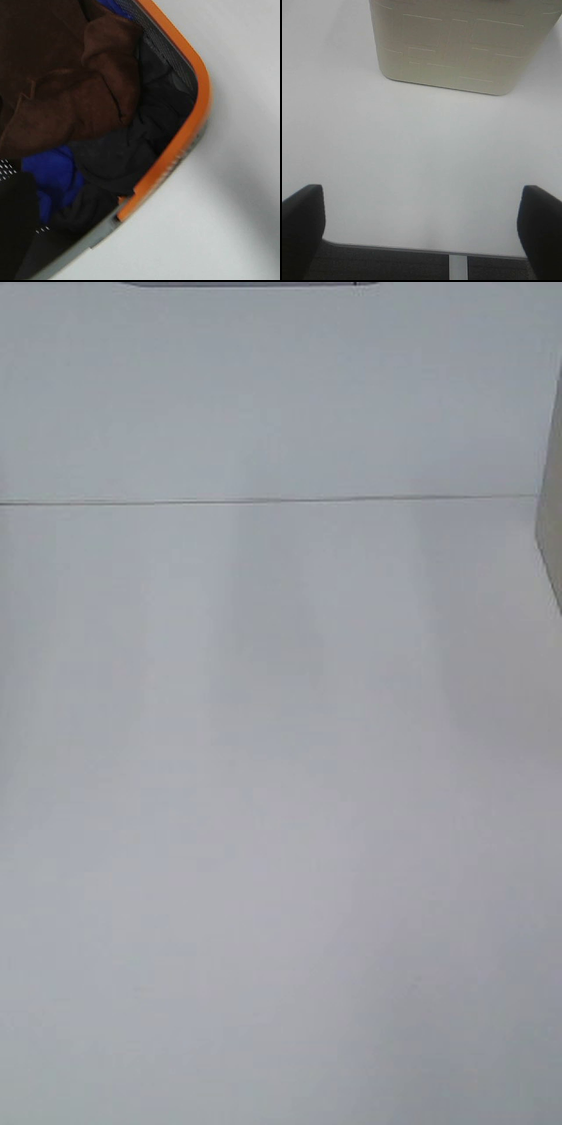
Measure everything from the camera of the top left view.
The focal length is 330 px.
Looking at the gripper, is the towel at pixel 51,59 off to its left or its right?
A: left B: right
A
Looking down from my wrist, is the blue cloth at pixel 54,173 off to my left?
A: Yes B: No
A
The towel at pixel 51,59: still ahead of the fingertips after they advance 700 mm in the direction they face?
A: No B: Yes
A
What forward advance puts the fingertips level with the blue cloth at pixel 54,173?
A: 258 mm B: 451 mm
A
